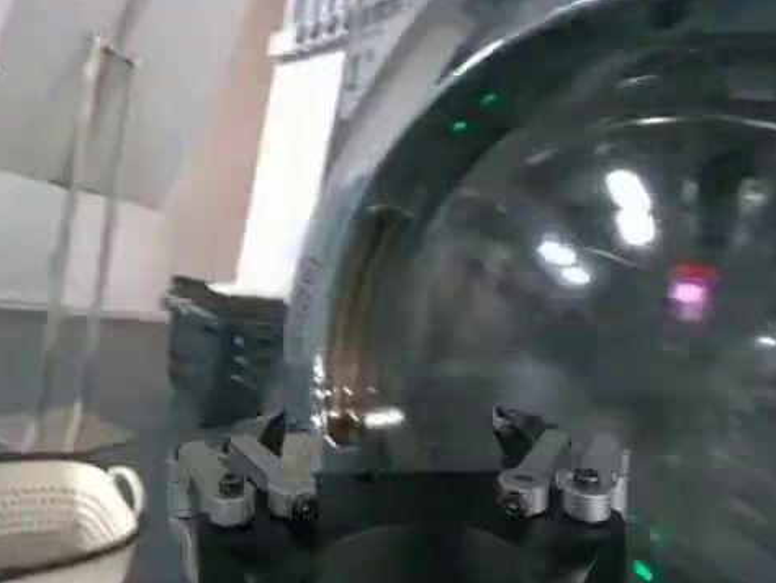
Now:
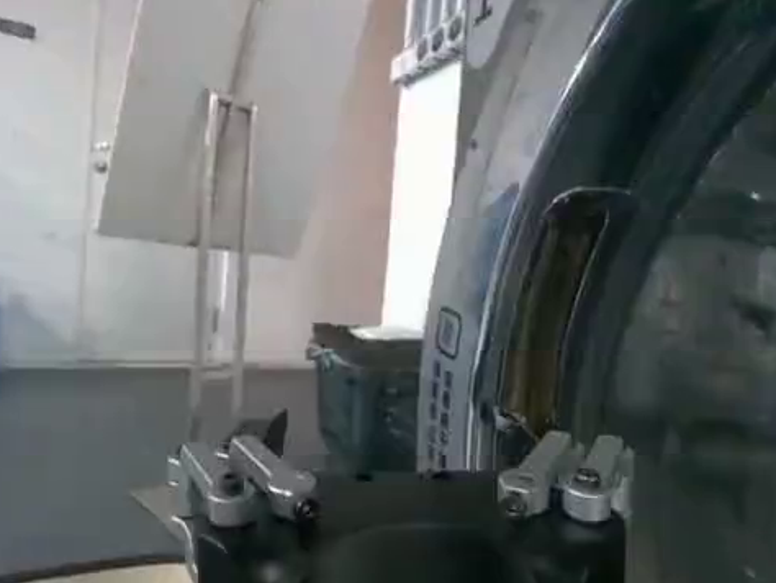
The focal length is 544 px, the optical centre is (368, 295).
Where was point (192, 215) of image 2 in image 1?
[64, 155]
